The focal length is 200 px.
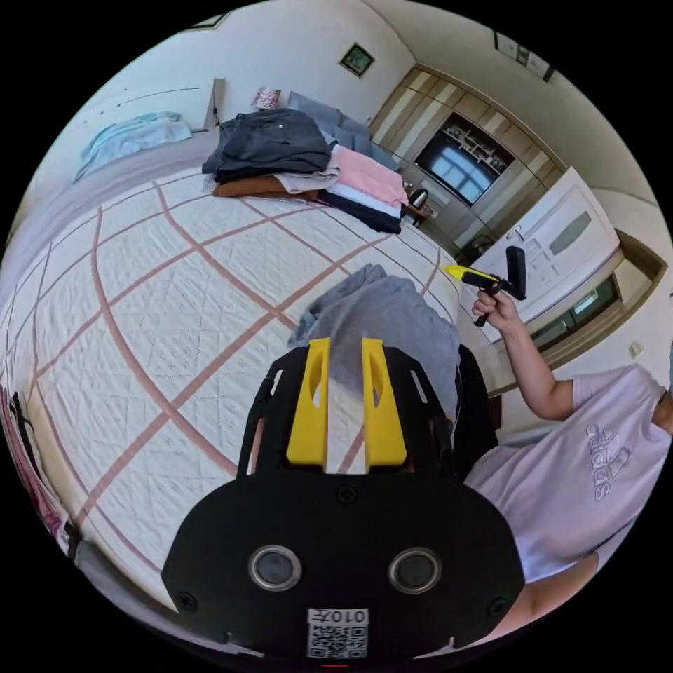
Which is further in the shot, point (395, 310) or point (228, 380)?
point (395, 310)

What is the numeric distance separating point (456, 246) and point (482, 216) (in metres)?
0.861

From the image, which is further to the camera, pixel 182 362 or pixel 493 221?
pixel 493 221

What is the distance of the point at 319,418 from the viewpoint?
76 mm

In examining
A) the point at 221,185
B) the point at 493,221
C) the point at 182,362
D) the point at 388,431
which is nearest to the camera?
the point at 388,431

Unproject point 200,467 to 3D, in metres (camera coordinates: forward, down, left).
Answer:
(0.177, 0.151, 0.170)

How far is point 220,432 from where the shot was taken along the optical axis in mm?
209

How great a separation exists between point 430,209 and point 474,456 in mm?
3592

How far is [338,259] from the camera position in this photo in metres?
0.478

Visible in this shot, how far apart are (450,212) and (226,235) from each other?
14.149ft

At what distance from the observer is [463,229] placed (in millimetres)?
3085

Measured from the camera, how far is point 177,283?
26.9cm

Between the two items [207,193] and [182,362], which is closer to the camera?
[182,362]

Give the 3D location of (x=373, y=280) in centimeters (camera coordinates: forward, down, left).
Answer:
(44.2, -14.7, -7.9)

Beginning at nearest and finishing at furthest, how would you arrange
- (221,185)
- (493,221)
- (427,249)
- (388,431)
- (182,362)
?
(388,431)
(182,362)
(221,185)
(427,249)
(493,221)

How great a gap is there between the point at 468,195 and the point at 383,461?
15.232 feet

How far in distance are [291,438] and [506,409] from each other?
222.4 centimetres

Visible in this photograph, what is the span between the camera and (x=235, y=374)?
0.252 meters

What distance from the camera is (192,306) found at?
266 mm

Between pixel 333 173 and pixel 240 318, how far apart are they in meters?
0.585

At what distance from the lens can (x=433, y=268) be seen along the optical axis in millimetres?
716

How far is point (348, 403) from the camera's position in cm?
30.5

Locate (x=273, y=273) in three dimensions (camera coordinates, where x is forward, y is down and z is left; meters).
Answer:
(0.367, -0.140, 0.132)
